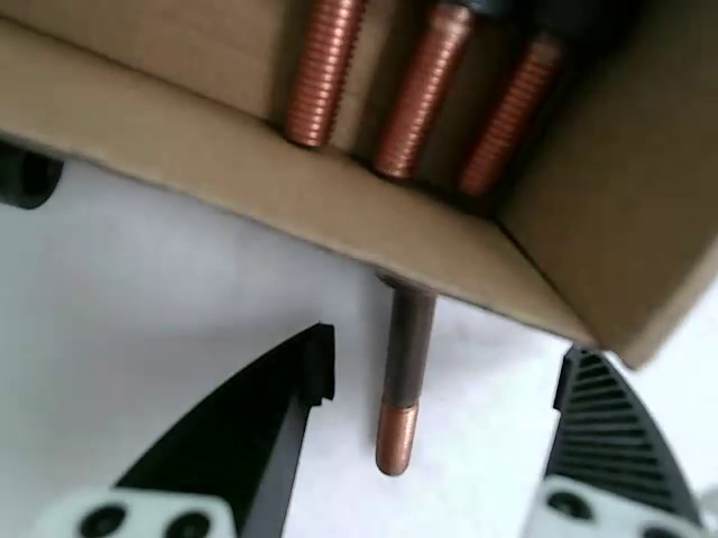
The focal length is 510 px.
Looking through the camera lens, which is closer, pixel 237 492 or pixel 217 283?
pixel 237 492

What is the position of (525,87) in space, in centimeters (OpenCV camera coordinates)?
(3.3, -3.6, 10.0)

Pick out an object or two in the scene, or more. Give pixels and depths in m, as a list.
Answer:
- copper-tipped bolt (402,386): 0.129 m

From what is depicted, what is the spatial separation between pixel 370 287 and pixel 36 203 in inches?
3.08

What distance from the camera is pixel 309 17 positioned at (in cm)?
10.1

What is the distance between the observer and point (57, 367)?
13.9 centimetres

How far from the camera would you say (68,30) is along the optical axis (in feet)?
0.334

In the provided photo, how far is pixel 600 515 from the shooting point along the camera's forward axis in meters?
0.071

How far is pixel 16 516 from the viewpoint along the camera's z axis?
16.6cm

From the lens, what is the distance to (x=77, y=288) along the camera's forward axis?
129 millimetres

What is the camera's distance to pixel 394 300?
4.91 inches

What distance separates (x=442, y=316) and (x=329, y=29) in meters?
0.074

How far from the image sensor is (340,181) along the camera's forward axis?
0.095 m

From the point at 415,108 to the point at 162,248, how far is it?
7.0 centimetres

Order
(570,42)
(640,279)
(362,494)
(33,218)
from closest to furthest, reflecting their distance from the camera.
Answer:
1. (640,279)
2. (570,42)
3. (33,218)
4. (362,494)

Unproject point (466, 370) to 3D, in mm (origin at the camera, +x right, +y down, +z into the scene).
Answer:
(29, 28, 139)

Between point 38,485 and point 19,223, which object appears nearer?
point 19,223

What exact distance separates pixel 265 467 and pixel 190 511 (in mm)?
17
